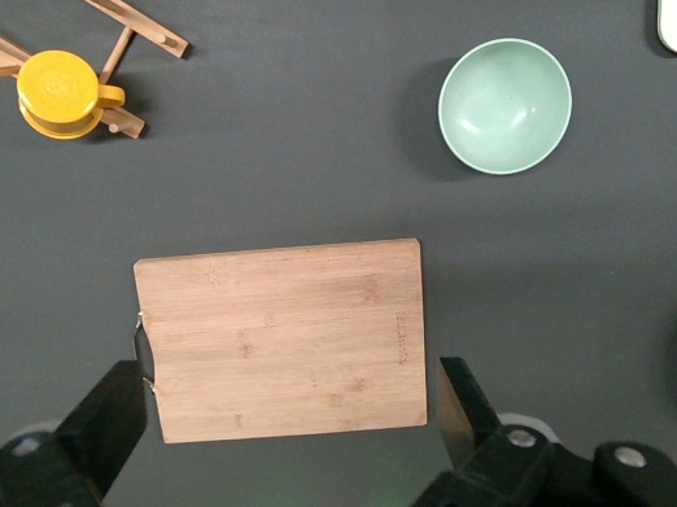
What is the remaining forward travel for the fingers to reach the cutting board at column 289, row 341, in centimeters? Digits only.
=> 42.1
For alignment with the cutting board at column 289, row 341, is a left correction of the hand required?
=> yes
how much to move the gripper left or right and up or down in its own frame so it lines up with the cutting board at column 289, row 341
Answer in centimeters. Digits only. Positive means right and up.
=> -3.1, -14.2
